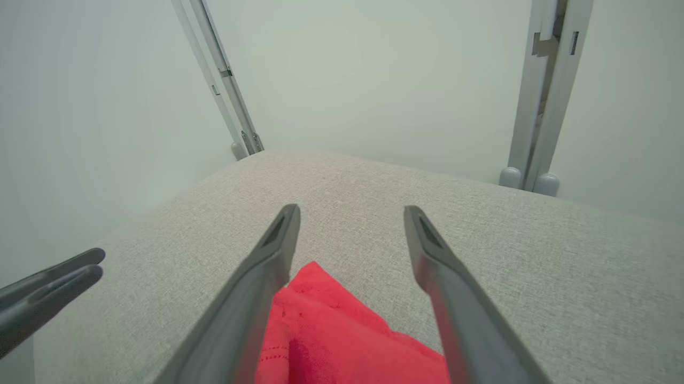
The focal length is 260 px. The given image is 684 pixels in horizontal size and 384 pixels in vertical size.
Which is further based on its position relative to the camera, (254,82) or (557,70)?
(254,82)

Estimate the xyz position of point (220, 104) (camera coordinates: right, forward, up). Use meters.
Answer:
(-0.468, 1.025, 0.337)

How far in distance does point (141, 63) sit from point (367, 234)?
95.4 centimetres

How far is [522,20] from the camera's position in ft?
1.395

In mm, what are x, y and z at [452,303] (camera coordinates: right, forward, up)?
(29, 68, -29)

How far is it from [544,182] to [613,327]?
1.466 feet

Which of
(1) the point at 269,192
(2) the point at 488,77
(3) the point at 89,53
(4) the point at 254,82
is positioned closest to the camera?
(1) the point at 269,192

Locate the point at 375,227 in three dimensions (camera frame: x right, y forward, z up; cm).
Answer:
(3.9, 29.3, -4.1)

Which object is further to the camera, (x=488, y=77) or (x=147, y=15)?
(x=147, y=15)

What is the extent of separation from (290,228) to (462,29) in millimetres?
560

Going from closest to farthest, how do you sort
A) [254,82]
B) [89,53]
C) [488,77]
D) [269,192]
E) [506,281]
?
[506,281], [269,192], [488,77], [89,53], [254,82]

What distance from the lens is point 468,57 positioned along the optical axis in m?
0.504

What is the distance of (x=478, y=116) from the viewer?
54.9 cm

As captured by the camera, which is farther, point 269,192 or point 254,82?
point 254,82

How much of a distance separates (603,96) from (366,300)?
516 millimetres

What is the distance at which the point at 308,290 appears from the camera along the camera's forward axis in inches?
8.20

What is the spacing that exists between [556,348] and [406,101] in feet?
1.850

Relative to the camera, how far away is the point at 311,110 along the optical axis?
849mm

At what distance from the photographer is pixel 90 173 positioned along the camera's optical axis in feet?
2.540

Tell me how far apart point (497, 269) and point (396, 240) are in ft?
0.302

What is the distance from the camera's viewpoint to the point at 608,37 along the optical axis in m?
0.371

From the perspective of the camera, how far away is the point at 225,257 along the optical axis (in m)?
0.307

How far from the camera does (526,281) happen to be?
20.8 cm
